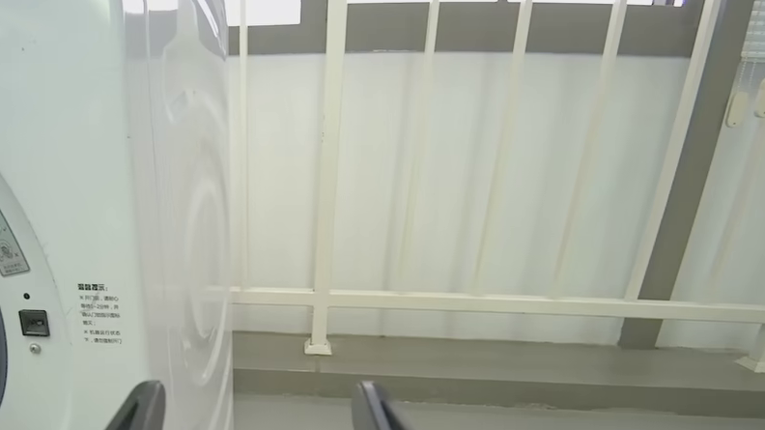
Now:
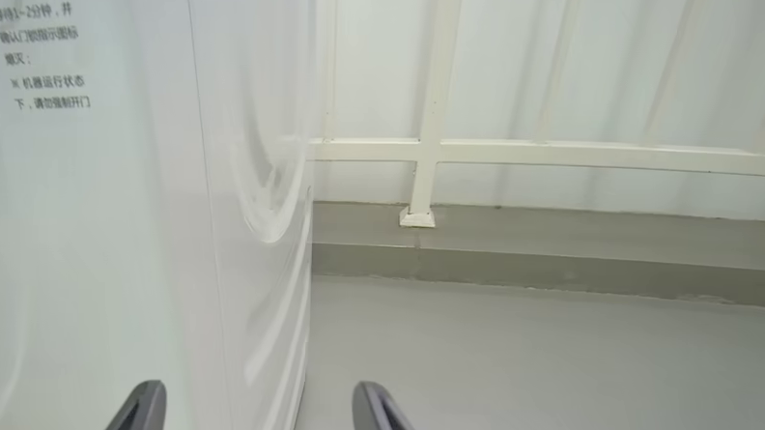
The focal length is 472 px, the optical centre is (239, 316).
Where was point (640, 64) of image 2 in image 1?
[465, 239]
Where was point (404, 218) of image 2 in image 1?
[307, 348]
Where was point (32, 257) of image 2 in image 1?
[76, 406]
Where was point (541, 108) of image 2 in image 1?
[401, 268]
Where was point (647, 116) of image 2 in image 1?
[476, 274]
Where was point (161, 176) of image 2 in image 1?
[149, 369]
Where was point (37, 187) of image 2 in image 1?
[86, 374]
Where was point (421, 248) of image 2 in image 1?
[321, 372]
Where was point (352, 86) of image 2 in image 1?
[263, 249]
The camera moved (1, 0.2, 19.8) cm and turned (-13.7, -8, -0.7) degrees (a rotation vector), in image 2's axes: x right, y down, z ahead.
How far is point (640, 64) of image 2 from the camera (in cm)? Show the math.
In image 1: (465, 239)
Lens distortion: too large to triangulate
Estimated depth ≈ 78.0 cm
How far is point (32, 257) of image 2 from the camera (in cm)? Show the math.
In image 1: (76, 406)
Lens distortion: small
Corrected for the turn = (76, 406) rotated by (13.7, 8, 0.7) degrees = (149, 289)
Parallax in x = 149 - 32 = 117 px
Pixels from centre = 149 - 239 = -90 px
Depth = (focal length * move right - pixels from centre * move ahead) / parallax = (472 * 1 - (-90) * 19.8) / 117 = (472 - (-1782)) / 117 = 2254 / 117 = 19.3 cm
